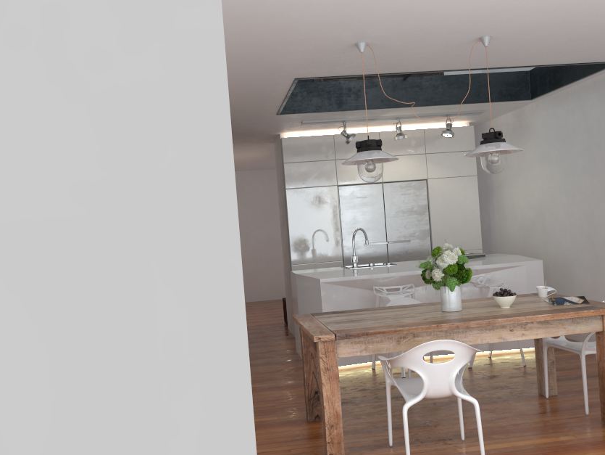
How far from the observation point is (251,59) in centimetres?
437

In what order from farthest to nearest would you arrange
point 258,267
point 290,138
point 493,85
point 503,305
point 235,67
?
1. point 258,267
2. point 290,138
3. point 493,85
4. point 235,67
5. point 503,305

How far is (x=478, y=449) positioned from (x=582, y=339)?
325 centimetres

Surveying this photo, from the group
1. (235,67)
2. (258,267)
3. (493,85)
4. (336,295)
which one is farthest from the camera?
(258,267)

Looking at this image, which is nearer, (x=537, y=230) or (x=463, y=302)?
(x=463, y=302)

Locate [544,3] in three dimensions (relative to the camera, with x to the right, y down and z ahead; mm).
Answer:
(1366, -1260, 3713)

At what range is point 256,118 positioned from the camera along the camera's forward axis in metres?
6.66

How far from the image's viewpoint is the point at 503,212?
7.98 m

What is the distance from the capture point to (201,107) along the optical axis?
1718 millimetres

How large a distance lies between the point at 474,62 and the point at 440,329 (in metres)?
2.30

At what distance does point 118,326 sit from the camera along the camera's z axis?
1682 millimetres

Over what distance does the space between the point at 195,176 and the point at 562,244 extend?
5.81 meters

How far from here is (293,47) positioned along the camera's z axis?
13.6 ft

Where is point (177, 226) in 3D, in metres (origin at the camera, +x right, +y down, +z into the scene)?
(-0.33, 0.00, 1.71)

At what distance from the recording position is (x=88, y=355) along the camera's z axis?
167 cm

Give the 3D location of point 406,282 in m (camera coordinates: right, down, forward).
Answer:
(0.96, 0.51, 6.00)

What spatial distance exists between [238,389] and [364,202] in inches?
247

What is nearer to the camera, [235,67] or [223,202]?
[223,202]

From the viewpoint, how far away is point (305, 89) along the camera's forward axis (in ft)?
21.5

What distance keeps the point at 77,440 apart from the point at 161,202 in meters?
0.66

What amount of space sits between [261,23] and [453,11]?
109 cm

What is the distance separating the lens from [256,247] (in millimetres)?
12283

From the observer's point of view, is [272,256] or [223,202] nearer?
[223,202]
